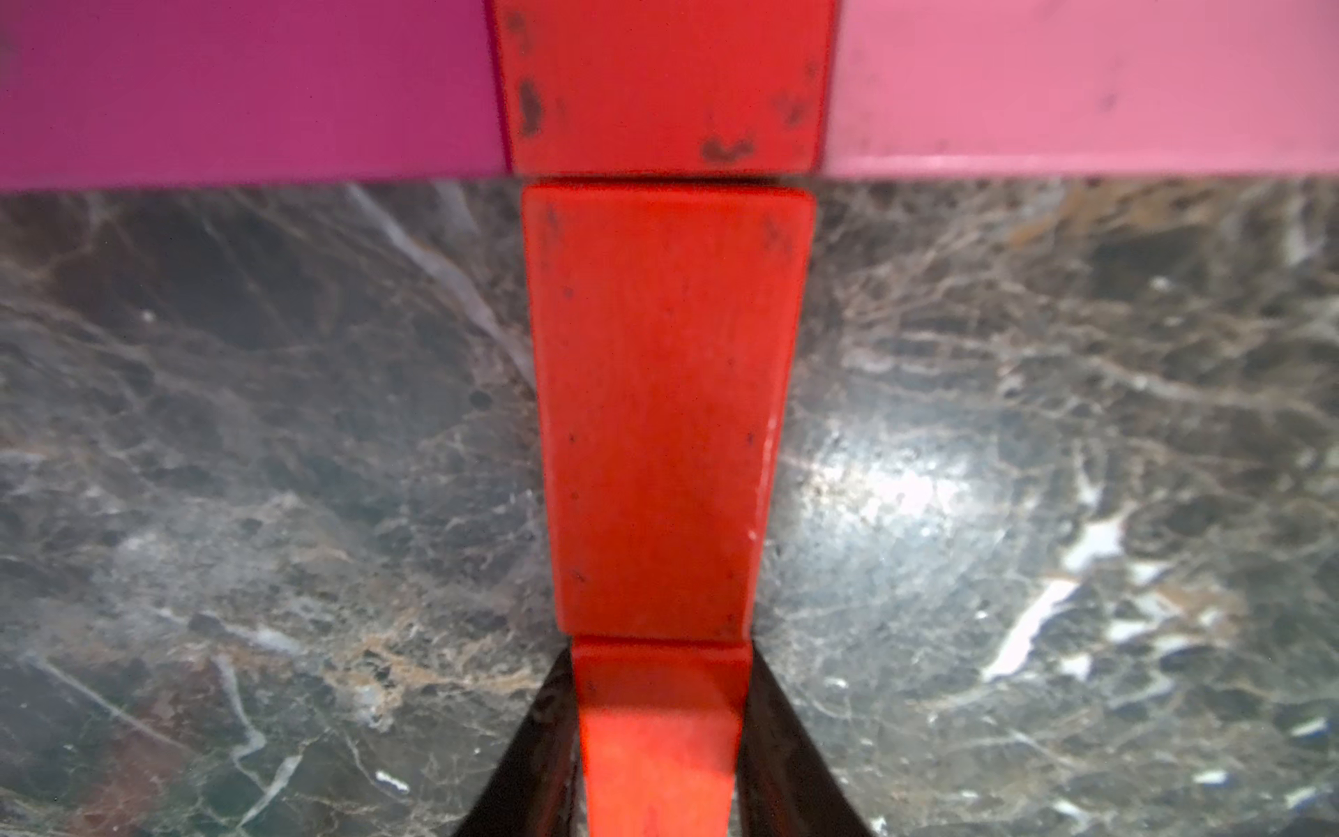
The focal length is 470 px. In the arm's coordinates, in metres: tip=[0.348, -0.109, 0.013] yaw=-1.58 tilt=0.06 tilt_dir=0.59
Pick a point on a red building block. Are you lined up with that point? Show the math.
Red building block: at (660, 733)
Where the gripper would land: (658, 671)
Gap right in the picture ≈ 0.001 m
Gap up in the picture ≈ 0.003 m
Picture right, in the arm's axes = (cos(yaw), sin(yaw)) = (cos(-1.58), sin(-1.58)) = (-0.009, -1.000)
Picture up, in the arm's axes = (-sin(yaw), cos(yaw)) = (1.000, -0.009)
Move = gap right × picture right + gap up × picture up = 0.001 × (-0.009, -1.000) + 0.003 × (1.000, -0.009) = (0.003, -0.001) m
New position = tip + move = (0.348, -0.109) + (0.003, -0.001) = (0.351, -0.110) m
Length of the move = √(0.003² + (-0.001)²) = 0.003 m
Lined up (within 0.02 m)? 0.003 < 0.02, so yes
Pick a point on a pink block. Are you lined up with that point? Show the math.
Pink block: at (1085, 79)
Where the gripper would land: (658, 671)
Gap right in the picture ≈ 0.039 m
Gap up in the picture ≈ 0.092 m
Picture right, in the arm's axes = (cos(yaw), sin(yaw)) = (cos(-1.58), sin(-1.58)) = (-0.009, -1.000)
Picture up, in the arm's axes = (-sin(yaw), cos(yaw)) = (1.000, -0.009)
Move = gap right × picture right + gap up × picture up = 0.039 × (-0.009, -1.000) + 0.092 × (1.000, -0.009) = (0.092, -0.040) m
New position = tip + move = (0.348, -0.109) + (0.092, -0.040) = (0.440, -0.149) m
Length of the move = √(0.092² + (-0.040)²) = 0.100 m
Lined up (within 0.02 m)? 0.100 ≥ 0.02, so no
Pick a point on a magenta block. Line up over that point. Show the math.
Magenta block: at (246, 86)
Where the gripper would land: (658, 671)
Gap right in the picture ≈ -0.038 m
Gap up in the picture ≈ 0.093 m
Picture right, in the arm's axes = (cos(yaw), sin(yaw)) = (cos(-1.58), sin(-1.58)) = (-0.009, -1.000)
Picture up, in the arm's axes = (-sin(yaw), cos(yaw)) = (1.000, -0.009)
Move = gap right × picture right + gap up × picture up = -0.038 × (-0.009, -1.000) + 0.093 × (1.000, -0.009) = (0.093, 0.037) m
New position = tip + move = (0.348, -0.109) + (0.093, 0.037) = (0.441, -0.072) m
Length of the move = √(0.093² + 0.037²) = 0.100 m
Lined up already (within 0.02 m)? 0.100 ≥ 0.02, so no
